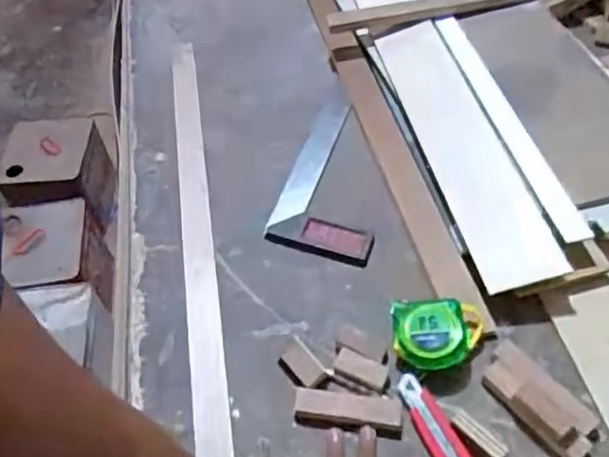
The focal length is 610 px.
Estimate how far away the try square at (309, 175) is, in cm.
76.3
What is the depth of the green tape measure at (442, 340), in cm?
59.8
